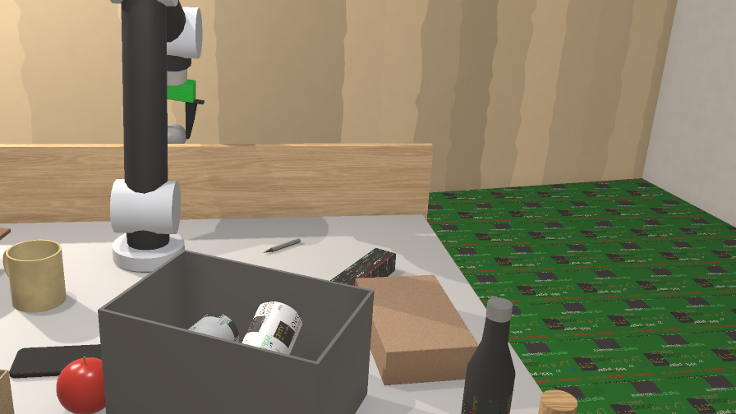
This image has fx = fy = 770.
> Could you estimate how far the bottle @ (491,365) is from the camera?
0.924 m
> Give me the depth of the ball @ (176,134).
1.713 m
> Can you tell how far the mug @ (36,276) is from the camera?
1.262 m
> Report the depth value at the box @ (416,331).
1.184 m
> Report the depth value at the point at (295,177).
1.696 m
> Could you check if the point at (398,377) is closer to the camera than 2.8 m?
yep
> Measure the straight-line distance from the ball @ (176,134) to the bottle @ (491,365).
1.037 m
